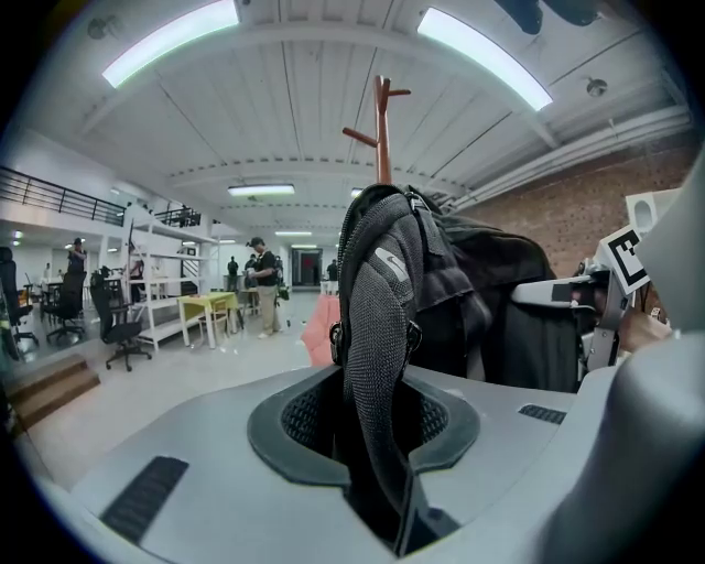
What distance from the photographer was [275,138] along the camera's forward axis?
5.422ft

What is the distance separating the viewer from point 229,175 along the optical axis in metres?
2.057

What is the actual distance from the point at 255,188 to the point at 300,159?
899mm

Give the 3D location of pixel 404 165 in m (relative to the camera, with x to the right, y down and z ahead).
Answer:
(0.794, -1.864, 2.318)

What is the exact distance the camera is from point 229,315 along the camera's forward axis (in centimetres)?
249.1

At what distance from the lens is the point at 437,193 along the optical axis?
9.948 feet

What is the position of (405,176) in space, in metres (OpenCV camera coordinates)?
(0.857, -1.782, 2.508)

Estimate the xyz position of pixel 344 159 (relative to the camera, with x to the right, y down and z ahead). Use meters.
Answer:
(-0.173, -1.870, 2.215)

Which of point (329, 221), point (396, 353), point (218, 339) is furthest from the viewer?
point (329, 221)

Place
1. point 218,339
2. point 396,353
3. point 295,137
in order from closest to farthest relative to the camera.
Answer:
1. point 396,353
2. point 295,137
3. point 218,339

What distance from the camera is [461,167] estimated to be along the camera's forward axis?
7.061ft

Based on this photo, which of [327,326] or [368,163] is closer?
[327,326]

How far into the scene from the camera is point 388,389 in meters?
0.074

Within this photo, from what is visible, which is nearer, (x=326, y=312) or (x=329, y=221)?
(x=326, y=312)

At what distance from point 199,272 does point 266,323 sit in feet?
6.977

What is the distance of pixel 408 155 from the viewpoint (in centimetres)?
205.9

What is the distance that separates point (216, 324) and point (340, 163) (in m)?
3.207

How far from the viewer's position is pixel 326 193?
3294 mm

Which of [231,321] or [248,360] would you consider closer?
[248,360]

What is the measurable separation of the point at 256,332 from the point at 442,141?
416.8 centimetres

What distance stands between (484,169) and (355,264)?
11.137 ft

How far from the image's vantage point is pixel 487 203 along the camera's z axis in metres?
2.333

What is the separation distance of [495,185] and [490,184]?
0.072m
